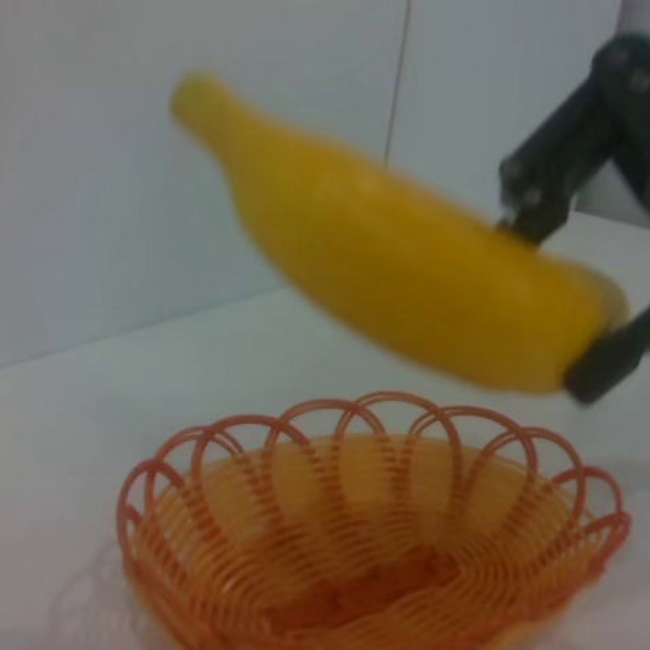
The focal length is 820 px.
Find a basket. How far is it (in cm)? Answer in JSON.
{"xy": [373, 535], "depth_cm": 31.2}
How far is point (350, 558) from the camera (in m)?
0.302
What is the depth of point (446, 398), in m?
0.451
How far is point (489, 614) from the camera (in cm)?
27.1
